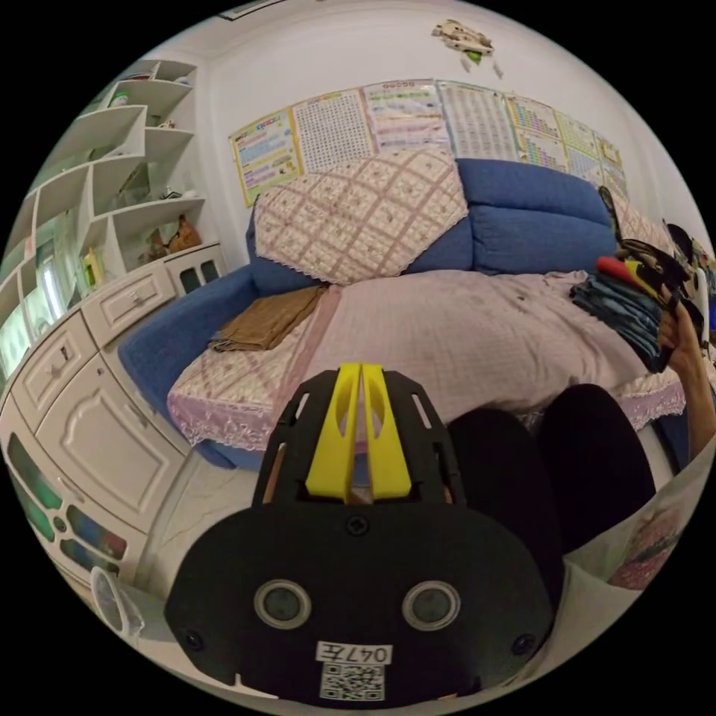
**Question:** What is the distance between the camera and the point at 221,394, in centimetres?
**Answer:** About 56.6 centimetres

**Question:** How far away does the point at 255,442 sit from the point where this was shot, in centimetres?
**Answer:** About 56.3 centimetres

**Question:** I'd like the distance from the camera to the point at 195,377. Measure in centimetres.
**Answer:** About 65.7 centimetres

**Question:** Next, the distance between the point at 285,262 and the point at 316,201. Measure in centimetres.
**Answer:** About 38.0 centimetres

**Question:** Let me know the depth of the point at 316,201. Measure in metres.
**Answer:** About 0.917 metres

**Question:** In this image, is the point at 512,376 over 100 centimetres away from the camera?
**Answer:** No

